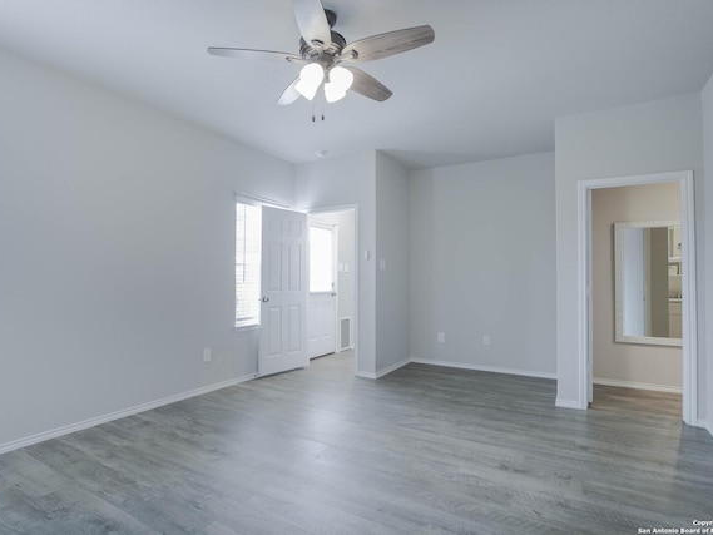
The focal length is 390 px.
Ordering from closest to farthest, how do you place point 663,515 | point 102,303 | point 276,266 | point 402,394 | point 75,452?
point 663,515
point 75,452
point 102,303
point 402,394
point 276,266

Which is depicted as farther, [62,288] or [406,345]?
[406,345]

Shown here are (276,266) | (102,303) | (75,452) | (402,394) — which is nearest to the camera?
(75,452)

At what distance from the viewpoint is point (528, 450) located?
2.72 meters

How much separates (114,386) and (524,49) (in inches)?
156

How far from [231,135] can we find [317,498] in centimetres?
354

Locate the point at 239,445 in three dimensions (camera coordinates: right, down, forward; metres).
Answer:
(-0.82, 1.24, 2.74)

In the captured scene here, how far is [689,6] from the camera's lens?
2225mm

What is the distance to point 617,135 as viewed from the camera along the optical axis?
11.5 ft

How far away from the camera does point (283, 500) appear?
2.08 metres

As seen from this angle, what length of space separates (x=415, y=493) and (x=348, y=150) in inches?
144

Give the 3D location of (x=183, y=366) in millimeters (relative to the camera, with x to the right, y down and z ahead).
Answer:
(-1671, 953, 3750)

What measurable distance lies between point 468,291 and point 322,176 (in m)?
2.40

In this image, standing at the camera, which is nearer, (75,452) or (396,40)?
(396,40)

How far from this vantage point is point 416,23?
2.36 metres

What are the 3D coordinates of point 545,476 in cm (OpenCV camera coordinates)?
(111, 124, 237)

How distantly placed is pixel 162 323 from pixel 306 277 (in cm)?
200

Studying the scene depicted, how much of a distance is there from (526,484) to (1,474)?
10.1 feet

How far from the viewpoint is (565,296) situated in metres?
3.64

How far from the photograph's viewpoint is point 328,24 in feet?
7.07

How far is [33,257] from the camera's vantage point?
2699 mm

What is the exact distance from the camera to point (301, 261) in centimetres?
512

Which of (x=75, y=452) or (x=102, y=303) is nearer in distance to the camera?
(x=75, y=452)
